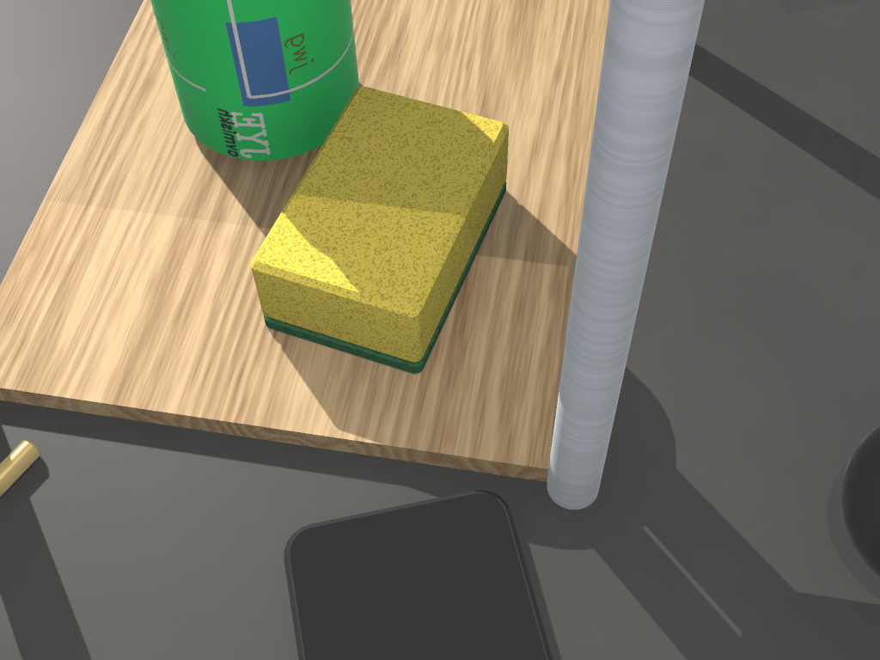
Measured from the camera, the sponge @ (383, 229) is 36.4 cm away.
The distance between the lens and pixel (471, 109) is 44.4 cm.
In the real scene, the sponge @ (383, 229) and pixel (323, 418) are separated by 6.4 cm, point to point.
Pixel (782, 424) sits 37.0 cm from the camera.
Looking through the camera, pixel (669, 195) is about 42.8 cm away.
